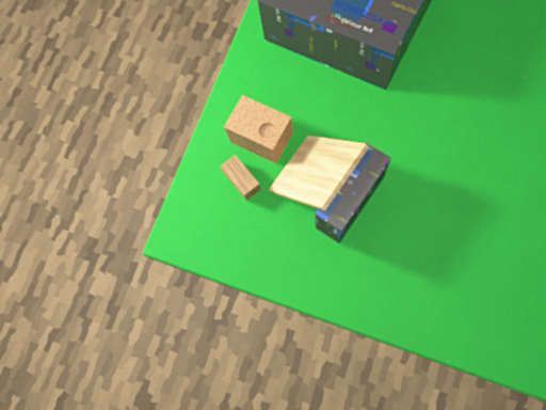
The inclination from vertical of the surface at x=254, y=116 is 90°.
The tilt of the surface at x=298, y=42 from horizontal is 90°.
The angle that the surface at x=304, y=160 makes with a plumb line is 46°.
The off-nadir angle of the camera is 17°.
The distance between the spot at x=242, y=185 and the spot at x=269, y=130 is 3 inches.
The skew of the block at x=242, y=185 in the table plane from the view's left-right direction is 51°.
